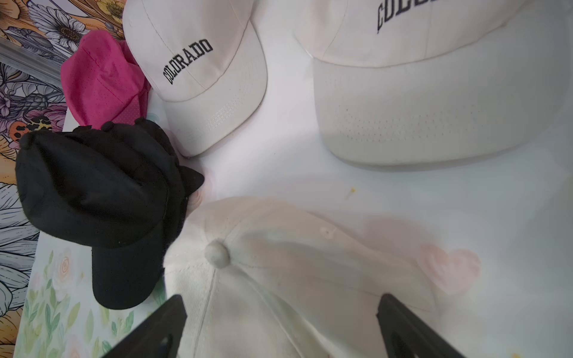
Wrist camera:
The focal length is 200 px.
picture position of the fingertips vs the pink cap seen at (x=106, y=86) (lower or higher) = lower
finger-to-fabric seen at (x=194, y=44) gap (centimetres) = 27
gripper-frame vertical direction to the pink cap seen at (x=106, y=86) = up
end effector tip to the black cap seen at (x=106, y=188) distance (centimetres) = 21
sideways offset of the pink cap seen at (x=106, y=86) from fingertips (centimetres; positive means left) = +29
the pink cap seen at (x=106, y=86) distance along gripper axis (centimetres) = 30
